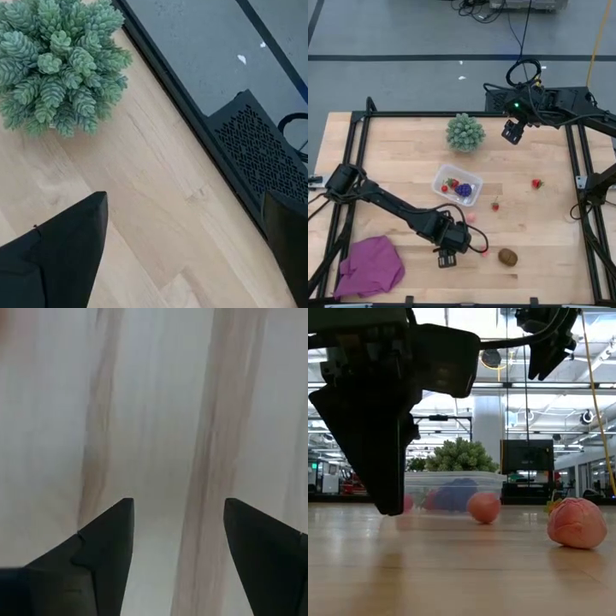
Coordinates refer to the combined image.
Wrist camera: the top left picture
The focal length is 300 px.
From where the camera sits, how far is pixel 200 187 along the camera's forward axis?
15.86 inches

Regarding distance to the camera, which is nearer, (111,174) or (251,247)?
(111,174)

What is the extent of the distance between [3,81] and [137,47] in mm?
220

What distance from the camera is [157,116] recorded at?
405mm

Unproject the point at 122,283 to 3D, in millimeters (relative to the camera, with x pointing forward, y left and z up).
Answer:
(352, 37, -155)

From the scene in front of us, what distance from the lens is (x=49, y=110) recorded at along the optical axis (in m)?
0.267

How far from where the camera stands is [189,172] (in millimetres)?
402

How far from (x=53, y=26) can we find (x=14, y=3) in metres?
0.035

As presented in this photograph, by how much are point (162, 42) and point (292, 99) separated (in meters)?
0.758

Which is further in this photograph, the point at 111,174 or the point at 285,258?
the point at 111,174

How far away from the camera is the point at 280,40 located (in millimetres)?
1630

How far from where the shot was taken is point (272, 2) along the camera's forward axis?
1676mm

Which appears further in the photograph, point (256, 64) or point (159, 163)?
point (256, 64)

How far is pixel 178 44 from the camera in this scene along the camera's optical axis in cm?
143.3

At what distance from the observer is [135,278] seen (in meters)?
0.357

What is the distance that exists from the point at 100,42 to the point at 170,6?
134.9 cm

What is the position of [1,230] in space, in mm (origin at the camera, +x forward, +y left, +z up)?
(327, 169, -85)

